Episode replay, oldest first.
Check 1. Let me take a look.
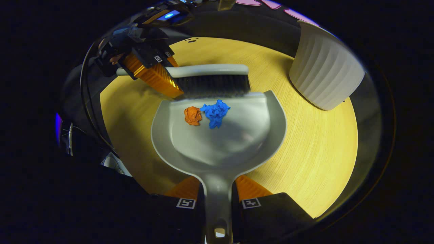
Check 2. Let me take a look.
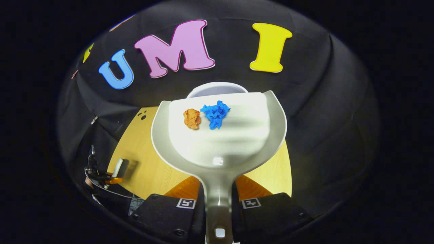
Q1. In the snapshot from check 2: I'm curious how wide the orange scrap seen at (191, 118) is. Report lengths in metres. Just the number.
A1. 0.027

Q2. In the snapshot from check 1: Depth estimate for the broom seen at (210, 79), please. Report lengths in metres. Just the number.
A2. 0.154

